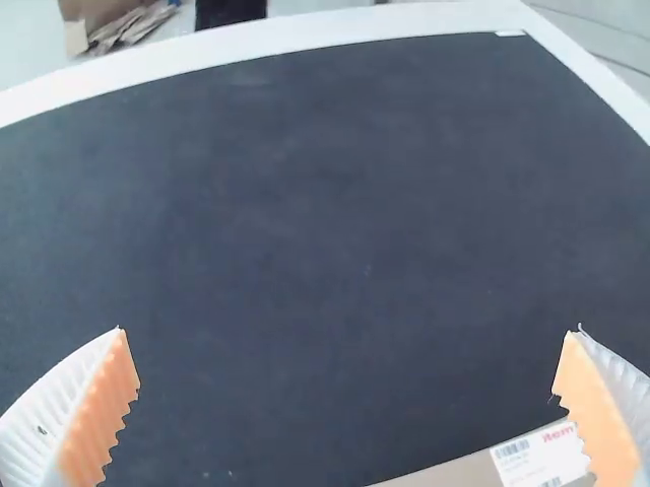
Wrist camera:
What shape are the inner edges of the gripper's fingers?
Jagged, like saw teeth
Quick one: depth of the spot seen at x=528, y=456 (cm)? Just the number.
33.4
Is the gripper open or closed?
The gripper is open.
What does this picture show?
Two ribbed gripper fingers with orange inner pads are held over a mostly bare dark surface with a pale border, with part of a labelled cardboard item at the bottom edge.
